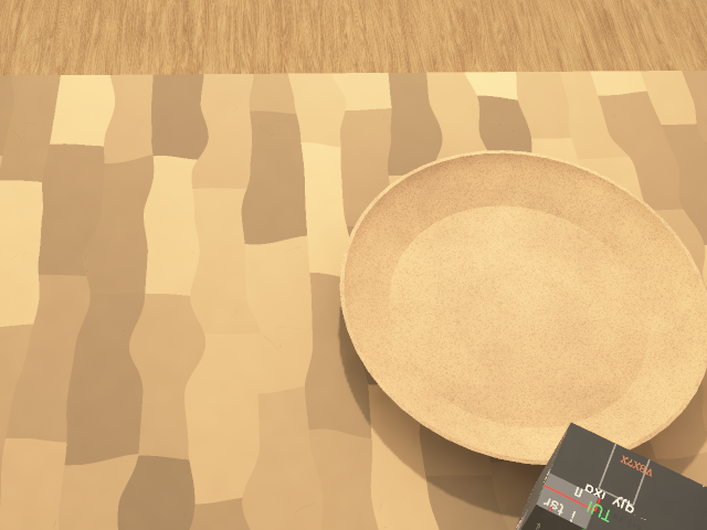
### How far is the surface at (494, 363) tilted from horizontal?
about 0 degrees

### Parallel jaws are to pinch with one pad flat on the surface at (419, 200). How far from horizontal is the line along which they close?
about 57 degrees

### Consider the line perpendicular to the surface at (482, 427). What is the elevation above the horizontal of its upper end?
about 59 degrees

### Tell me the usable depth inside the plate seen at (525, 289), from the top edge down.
about 2.2cm

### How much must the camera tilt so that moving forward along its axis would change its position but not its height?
about 55 degrees

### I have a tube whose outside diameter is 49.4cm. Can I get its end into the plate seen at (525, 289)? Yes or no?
no

